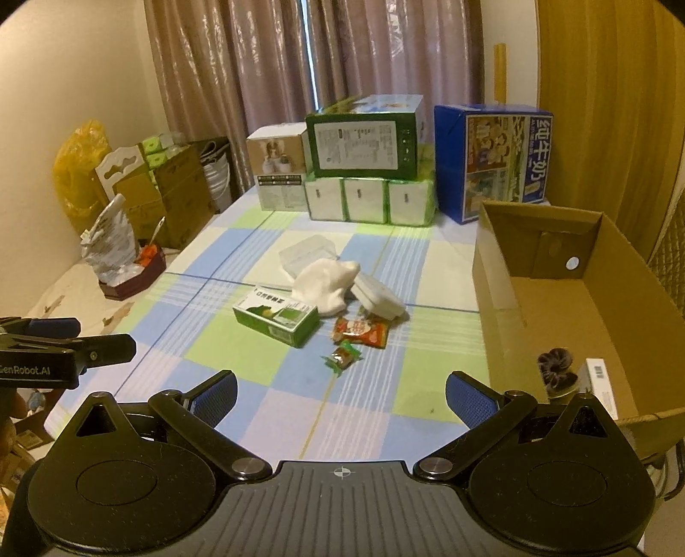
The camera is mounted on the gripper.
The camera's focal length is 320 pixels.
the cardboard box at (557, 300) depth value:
41.3 cm
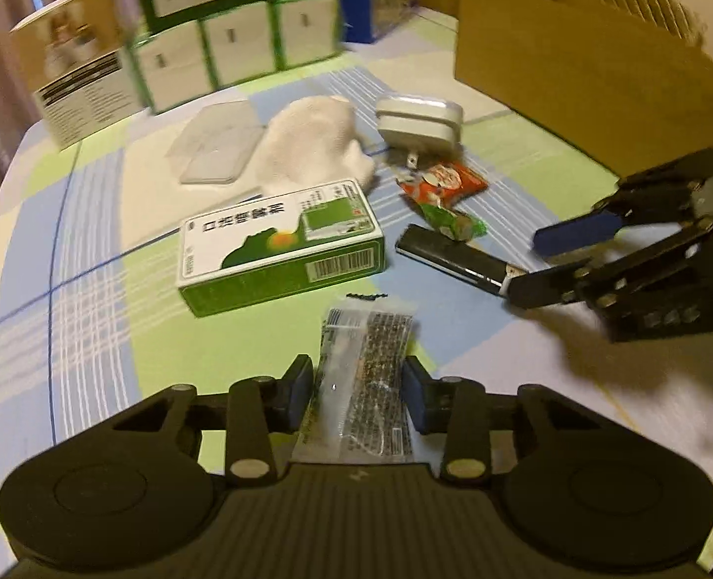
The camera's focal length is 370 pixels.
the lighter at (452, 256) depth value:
20.8 cm
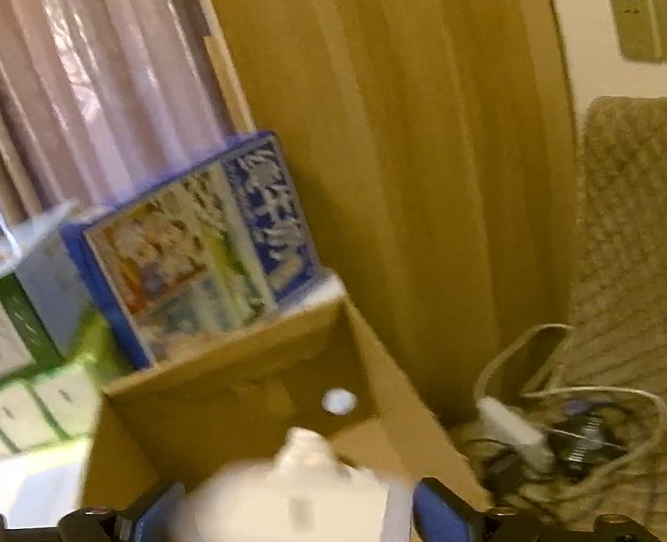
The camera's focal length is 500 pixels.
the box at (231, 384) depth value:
39.7 cm
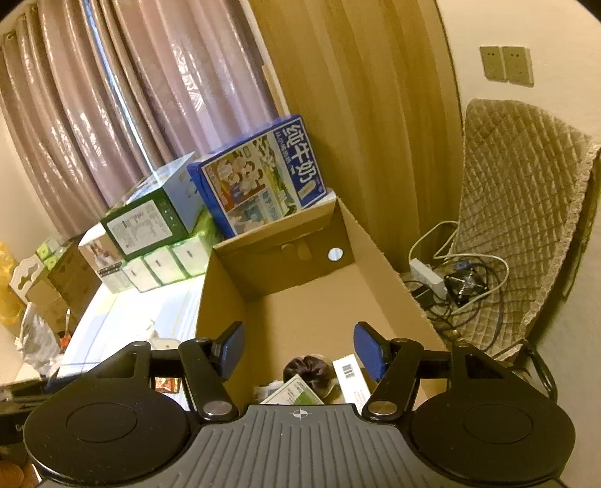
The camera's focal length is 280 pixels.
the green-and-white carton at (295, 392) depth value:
27.1 cm
